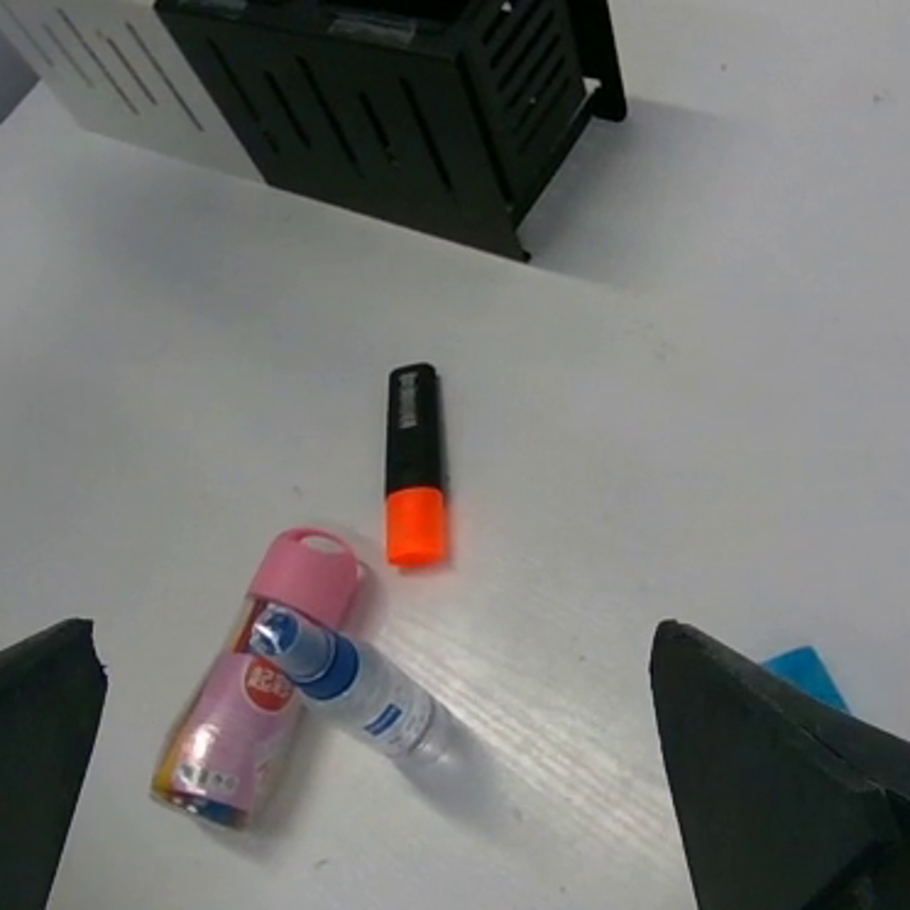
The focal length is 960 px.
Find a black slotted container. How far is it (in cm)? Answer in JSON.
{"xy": [402, 81], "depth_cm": 41.3}
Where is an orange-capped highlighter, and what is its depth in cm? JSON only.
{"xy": [419, 480], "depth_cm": 43.7}
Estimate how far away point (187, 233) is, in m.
0.590
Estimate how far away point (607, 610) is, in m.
0.397
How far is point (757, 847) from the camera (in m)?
0.103
